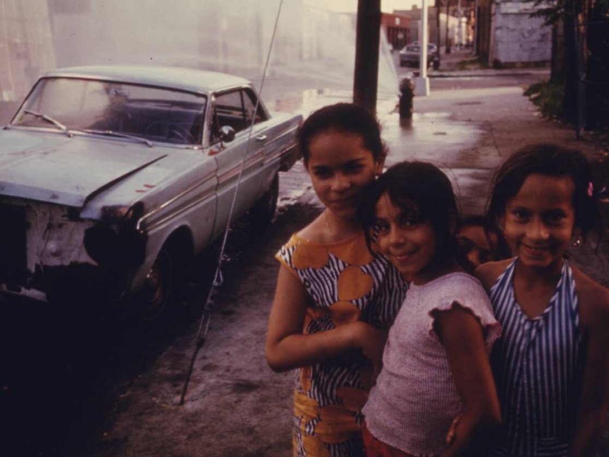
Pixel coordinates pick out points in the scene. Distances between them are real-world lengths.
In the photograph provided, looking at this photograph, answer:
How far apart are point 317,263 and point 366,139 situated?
1.06 ft

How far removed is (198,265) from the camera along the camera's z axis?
605 centimetres

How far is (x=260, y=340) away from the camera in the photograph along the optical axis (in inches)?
177

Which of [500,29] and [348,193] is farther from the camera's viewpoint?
[500,29]

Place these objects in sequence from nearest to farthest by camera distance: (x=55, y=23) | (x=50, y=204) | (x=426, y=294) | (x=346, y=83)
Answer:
(x=426, y=294) < (x=50, y=204) < (x=55, y=23) < (x=346, y=83)

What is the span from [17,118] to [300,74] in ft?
12.6

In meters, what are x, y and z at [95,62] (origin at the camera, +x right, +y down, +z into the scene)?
(-2.08, -1.64, 6.87)

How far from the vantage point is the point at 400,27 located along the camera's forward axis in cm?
7287

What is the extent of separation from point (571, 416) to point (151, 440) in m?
2.39

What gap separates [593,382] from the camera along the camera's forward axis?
4.78 ft

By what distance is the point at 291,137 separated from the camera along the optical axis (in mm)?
7401

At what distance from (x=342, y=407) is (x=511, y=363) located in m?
0.45

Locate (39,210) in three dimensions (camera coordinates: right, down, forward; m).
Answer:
(-1.59, -0.11, 4.15)

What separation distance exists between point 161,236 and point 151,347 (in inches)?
28.3

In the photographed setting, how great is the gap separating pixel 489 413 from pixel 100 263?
3.18 meters

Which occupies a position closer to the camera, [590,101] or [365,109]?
[365,109]

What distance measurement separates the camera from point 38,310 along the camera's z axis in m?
4.57

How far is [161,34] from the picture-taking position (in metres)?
7.12

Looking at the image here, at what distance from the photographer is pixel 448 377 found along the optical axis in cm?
145

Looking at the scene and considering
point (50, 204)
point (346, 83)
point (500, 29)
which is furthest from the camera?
point (500, 29)

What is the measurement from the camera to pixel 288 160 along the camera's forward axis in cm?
737

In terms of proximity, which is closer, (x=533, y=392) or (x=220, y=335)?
(x=533, y=392)

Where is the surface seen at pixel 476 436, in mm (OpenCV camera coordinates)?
(338, 408, 1372)
